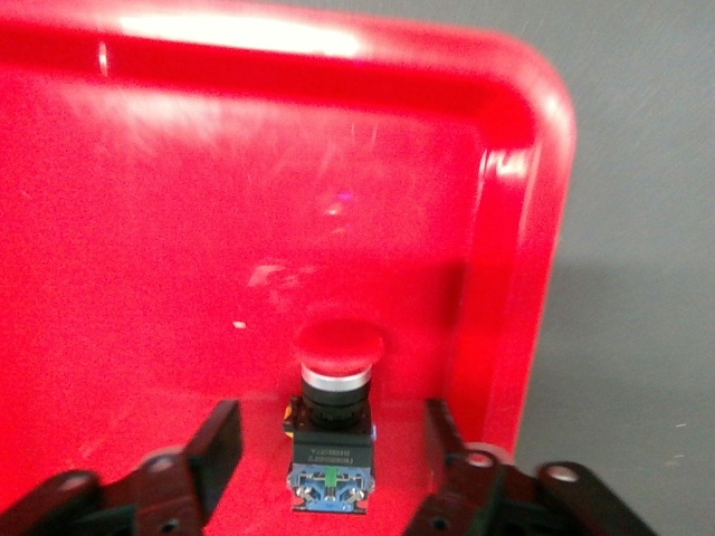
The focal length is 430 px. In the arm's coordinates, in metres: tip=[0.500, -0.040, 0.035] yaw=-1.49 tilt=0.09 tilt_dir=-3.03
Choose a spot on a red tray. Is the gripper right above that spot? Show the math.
Red tray: pixel (229, 173)
Spot straight below the gripper: (335, 418)
Error right in the picture ≈ -0.043 m
Error up in the picture ≈ 0.100 m
Picture right, in the arm's axes = (cos(yaw), sin(yaw)) = (cos(-1.49), sin(-1.49)) = (0.081, -0.997)
Picture up, in the arm's axes = (-sin(yaw), cos(yaw)) = (0.997, 0.081)
Move = error right × picture right + error up × picture up = -0.043 × (0.081, -0.997) + 0.100 × (0.997, 0.081) = (0.096, 0.051) m
Goal = tip + move = (0.500, -0.040) + (0.096, 0.051) = (0.596, 0.011) m
Distance to move = √(0.096² + 0.051²) = 0.109 m
Lined up (within 0.02 m)? 0.109 ≥ 0.02, so no
